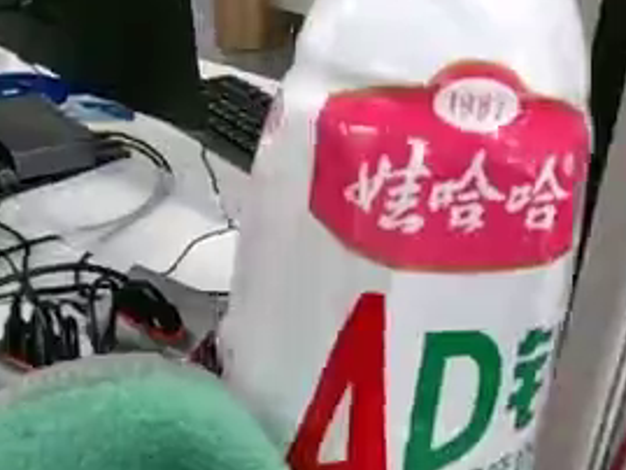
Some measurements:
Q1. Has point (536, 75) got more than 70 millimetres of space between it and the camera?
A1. yes

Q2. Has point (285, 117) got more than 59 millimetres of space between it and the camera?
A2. yes

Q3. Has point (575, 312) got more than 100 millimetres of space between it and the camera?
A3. yes

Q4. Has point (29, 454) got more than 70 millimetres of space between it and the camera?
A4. yes

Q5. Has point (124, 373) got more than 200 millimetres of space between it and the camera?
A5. no

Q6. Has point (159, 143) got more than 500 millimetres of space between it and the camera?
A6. yes

